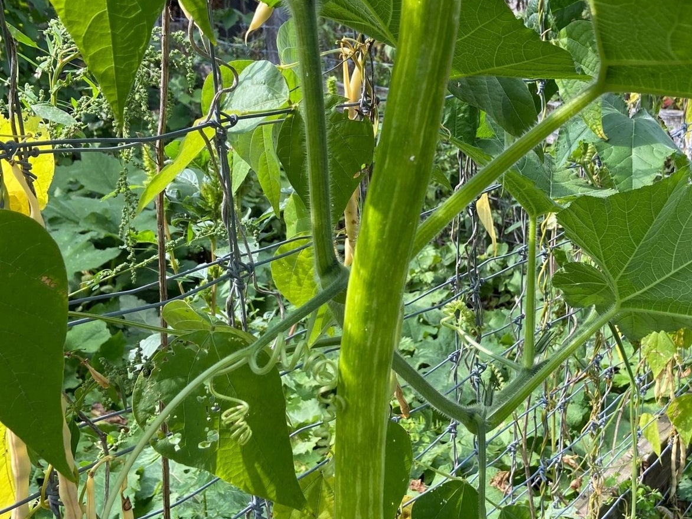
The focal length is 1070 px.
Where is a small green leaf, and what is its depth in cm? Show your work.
Location: (222, 421)
Edges: (160, 353), (299, 505)
Span in the image = sqrt((299 - 160)**2 + (505 - 353)**2) = 206 px
Actual span ~ 11.7 cm
Distance from the camera = focal length * actual span / span in the image = 1070 * 11.7 / 206 = 60.8 cm
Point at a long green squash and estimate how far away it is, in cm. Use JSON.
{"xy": [389, 221], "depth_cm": 47.3}
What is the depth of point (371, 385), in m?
0.499
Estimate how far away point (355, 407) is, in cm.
50.3
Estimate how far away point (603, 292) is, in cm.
83.4
